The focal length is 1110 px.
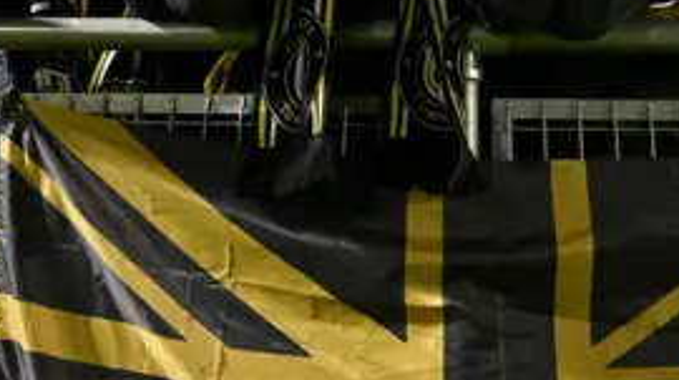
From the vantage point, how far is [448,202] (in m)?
1.76

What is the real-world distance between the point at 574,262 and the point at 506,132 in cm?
26

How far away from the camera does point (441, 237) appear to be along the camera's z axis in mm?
1753

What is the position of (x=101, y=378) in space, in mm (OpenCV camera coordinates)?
(-352, 281, 1738)

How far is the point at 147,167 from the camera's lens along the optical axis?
5.97ft

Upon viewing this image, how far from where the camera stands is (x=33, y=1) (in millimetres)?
2038

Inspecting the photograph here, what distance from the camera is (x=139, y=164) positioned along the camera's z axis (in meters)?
1.82

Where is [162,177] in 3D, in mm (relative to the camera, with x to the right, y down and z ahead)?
(-278, -21, 1812)

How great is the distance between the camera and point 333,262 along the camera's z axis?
1759mm

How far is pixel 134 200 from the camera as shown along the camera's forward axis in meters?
1.81

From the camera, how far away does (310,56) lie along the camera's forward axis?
175cm

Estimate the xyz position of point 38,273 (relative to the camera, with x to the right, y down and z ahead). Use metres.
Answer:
(-0.46, 0.13, 1.79)

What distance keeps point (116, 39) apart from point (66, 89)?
207 millimetres

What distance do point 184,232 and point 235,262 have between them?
93 millimetres

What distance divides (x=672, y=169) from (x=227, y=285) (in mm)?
730

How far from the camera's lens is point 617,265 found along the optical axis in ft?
5.66

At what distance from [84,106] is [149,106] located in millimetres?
118

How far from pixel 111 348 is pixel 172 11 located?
546 mm
